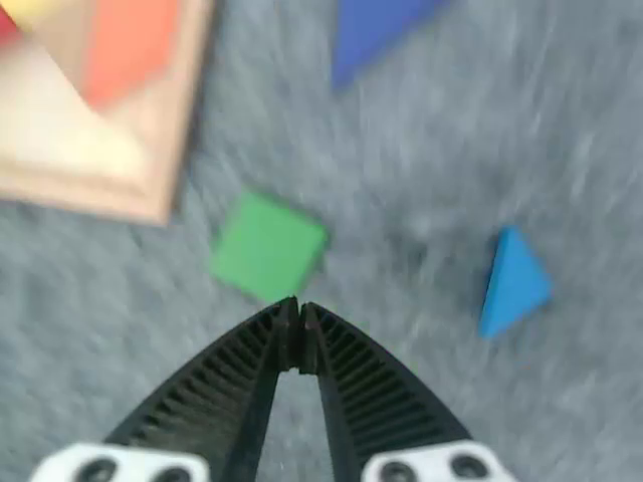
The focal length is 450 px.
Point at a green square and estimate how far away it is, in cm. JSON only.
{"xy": [269, 246], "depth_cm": 17.2}
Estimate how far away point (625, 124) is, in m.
0.189
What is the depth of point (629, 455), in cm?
20.6
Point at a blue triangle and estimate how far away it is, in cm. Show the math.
Pixel: (512, 284)
Edge pixels: (489, 280), (549, 294)
Span in pixels = √((549 − 489)² + (294 − 280)²) = 62 px
True span ≈ 2.6 cm
Distance from the camera = focal length × true span / span in pixels = 450 × 2.6 / 62 = 18.9 cm
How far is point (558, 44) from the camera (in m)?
0.184
